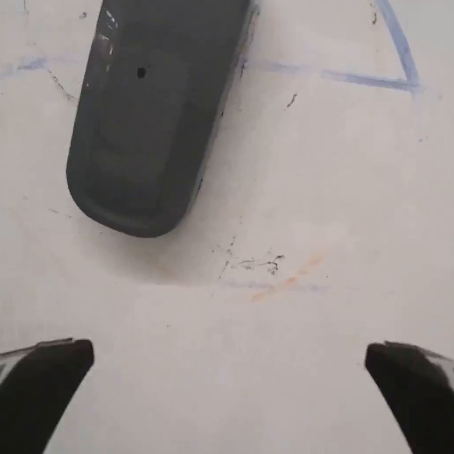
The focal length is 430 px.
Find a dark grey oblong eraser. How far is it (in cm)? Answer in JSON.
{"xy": [176, 5], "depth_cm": 15.7}
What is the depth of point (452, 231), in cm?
18.3
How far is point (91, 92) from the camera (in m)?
0.173
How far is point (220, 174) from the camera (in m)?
0.197
